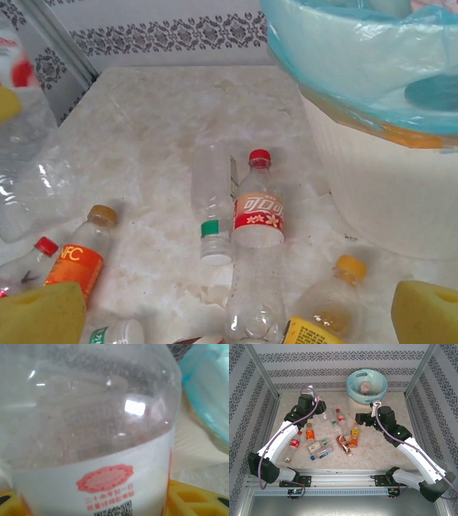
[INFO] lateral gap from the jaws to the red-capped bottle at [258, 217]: 26 mm right
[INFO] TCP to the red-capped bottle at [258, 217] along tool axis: 262 mm
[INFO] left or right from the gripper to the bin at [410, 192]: right
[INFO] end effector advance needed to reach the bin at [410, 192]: 159 mm
